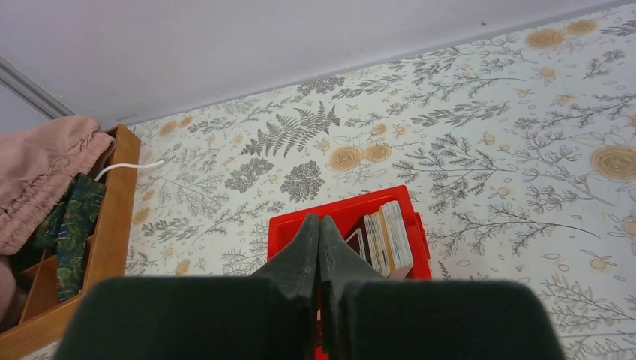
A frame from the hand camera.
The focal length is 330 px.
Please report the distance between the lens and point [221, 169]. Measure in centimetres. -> Approximately 47.8 centimetres.
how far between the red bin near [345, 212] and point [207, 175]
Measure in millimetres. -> Estimated: 287 millimetres.
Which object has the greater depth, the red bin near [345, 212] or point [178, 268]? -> point [178, 268]
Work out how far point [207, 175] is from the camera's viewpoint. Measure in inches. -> About 18.9 inches from the camera.
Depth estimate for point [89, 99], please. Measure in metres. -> 0.663 metres, roughly.
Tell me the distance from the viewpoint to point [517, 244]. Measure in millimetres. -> About 274 millimetres.
